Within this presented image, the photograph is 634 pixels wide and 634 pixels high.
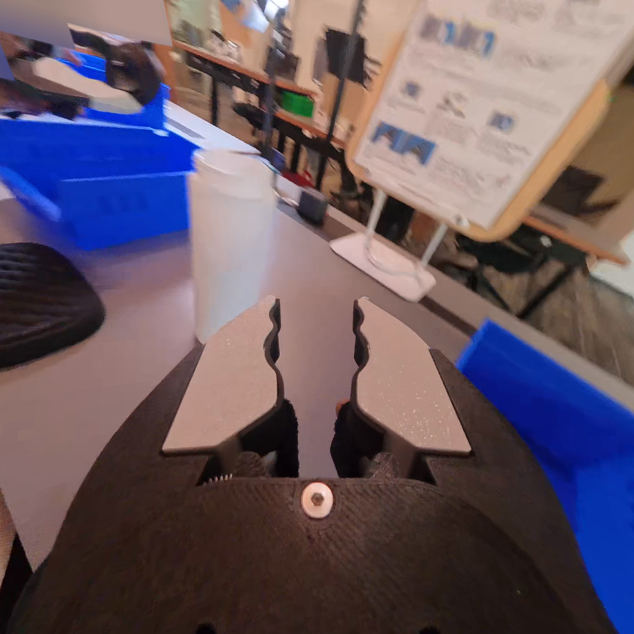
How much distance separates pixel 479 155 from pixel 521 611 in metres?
0.545

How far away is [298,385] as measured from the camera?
319mm

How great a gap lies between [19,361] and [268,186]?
28.4 cm

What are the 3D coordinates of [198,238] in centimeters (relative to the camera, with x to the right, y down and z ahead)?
(-10.4, -6.9, 23.4)

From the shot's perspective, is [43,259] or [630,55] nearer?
[43,259]

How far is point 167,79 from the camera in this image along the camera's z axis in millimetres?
4129

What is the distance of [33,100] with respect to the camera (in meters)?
0.274

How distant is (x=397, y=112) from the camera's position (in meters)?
0.475

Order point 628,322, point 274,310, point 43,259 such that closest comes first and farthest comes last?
point 274,310 < point 43,259 < point 628,322

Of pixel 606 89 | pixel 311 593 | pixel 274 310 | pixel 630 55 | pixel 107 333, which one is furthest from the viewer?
pixel 630 55

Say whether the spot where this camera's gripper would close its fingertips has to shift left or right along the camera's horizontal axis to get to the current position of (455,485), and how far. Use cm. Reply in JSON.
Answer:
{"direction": "right", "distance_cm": 3.1}

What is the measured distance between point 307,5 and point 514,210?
19.953ft

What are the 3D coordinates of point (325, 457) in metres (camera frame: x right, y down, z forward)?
(0.009, 0.141, 0.267)

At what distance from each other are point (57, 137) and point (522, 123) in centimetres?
72.4

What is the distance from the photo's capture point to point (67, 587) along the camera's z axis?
0.139 feet

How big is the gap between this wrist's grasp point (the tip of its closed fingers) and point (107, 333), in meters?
0.281

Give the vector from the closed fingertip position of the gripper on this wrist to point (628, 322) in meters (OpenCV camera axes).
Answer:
(3.249, 0.065, 2.625)

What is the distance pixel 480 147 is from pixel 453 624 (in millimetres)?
554

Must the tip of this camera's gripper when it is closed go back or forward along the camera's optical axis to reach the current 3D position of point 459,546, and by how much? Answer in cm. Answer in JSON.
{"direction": "back", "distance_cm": 10.0}

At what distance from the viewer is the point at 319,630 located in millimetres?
37

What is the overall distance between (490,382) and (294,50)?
20.354ft

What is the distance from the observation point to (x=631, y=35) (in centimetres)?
32.8

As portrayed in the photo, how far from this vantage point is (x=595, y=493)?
29.9cm

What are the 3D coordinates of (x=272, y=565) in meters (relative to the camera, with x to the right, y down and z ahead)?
(-0.007, 0.040, 0.042)

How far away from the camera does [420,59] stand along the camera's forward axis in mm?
442

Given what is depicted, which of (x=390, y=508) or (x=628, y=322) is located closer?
(x=390, y=508)

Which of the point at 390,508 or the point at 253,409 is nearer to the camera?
the point at 390,508
